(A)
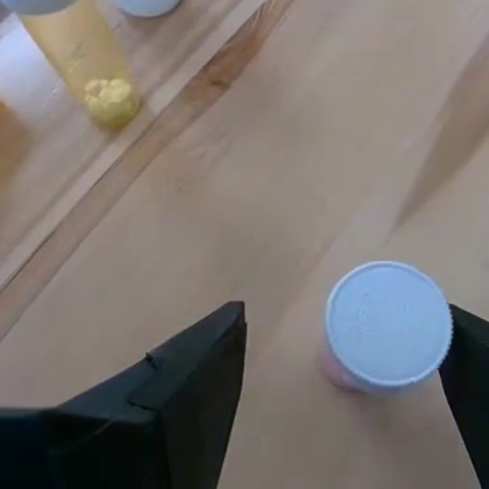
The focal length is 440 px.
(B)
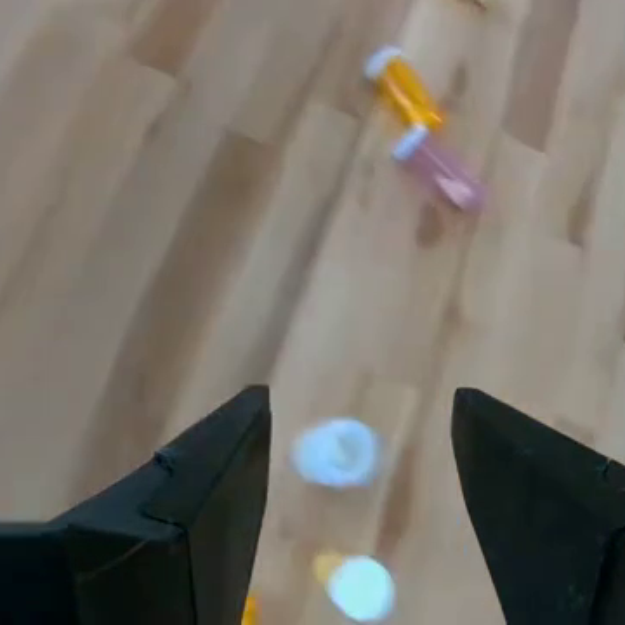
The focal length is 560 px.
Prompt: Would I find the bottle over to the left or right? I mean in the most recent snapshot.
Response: right

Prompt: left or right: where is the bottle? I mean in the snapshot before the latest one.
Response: left

